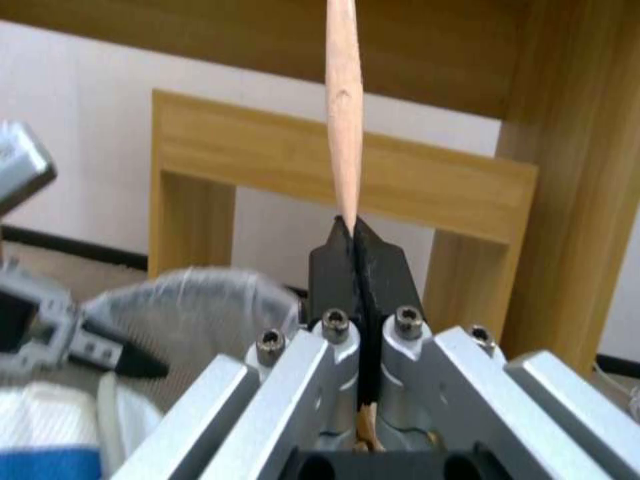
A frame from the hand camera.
Distance of the point at (592,151) from the lens? Answer: Roughly 49.1cm from the viewpoint.
Compared with the point at (557,343), is the point at (217,289) closer to the camera? Reply YES or NO. Answer: YES
Which is further into the scene, the point at (182,110) or the point at (421,131)? Answer: The more distant is the point at (421,131).
How much distance separates the camera from the point at (569,309)? Answer: 49.7cm from the camera.
How much distance separates the camera from the point at (572,266)? Answer: About 50.0cm.
What's the spatial distance between the point at (421,131) and the point at (569,309)? Answer: Roughly 61.6cm.
